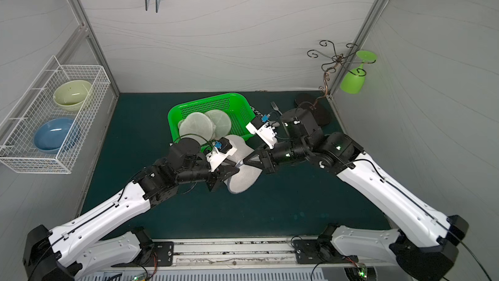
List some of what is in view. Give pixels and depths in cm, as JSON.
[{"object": "blue ceramic bowl", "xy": [49, 136], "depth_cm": 65.9}, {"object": "metal cup holder stand", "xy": [340, 58], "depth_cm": 91.7}, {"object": "green plastic wine glass", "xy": [353, 81], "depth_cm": 96.5}]
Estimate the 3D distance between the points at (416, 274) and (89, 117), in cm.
87.1
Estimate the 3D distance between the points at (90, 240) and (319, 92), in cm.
102.1
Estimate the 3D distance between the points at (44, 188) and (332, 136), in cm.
87.3
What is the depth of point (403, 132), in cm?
80.3
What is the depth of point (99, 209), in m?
0.459
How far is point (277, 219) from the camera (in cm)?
82.6
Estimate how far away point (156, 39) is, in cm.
102.8
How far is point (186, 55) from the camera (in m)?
1.089
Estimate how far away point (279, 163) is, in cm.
57.7
